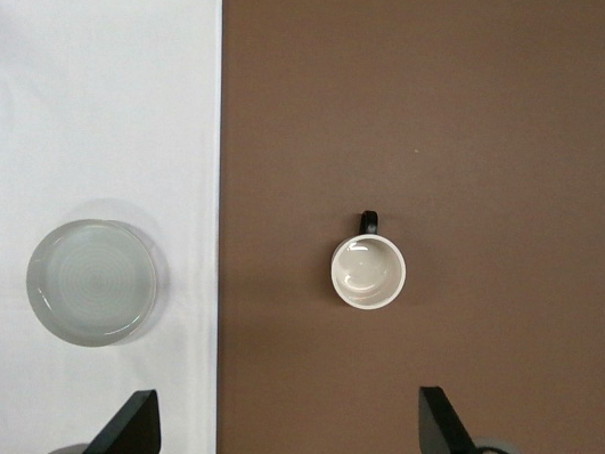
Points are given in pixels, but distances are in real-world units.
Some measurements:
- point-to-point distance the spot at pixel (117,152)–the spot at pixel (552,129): 24.8 inches
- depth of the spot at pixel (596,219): 24.6 inches
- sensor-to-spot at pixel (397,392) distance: 25.1 inches
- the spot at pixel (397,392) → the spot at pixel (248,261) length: 11.4 inches
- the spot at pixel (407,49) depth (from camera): 24.8 inches
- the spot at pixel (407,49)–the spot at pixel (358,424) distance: 21.7 inches
